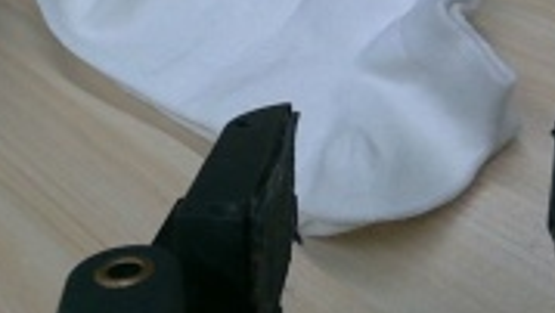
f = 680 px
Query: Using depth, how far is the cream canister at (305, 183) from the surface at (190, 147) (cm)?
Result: No cream canister in this image
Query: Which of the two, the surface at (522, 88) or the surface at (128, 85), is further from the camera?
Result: surface at (128, 85)
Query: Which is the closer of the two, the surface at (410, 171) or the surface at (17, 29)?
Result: surface at (410, 171)
